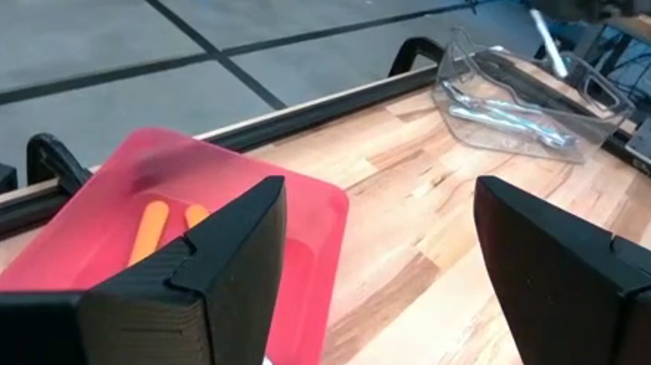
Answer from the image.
Input: For the next grasp on the orange handle @ [150, 228], shift left or shift right?
Output: Left, as far as I can tell.
Input: Approach-axis distance from fingertips to the orange handle @ [150, 228], please. [cm]
Output: Around 23.2 centimeters to go.
